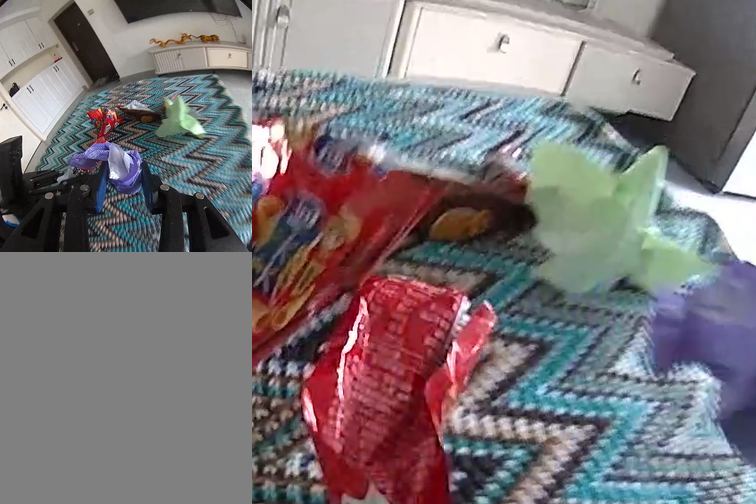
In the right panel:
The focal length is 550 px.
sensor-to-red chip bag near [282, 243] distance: 16.0 cm
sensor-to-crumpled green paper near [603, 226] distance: 24.7 cm
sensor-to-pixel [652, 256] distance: 25.3 cm
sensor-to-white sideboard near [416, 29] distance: 139.0 cm
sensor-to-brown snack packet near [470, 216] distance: 24.9 cm
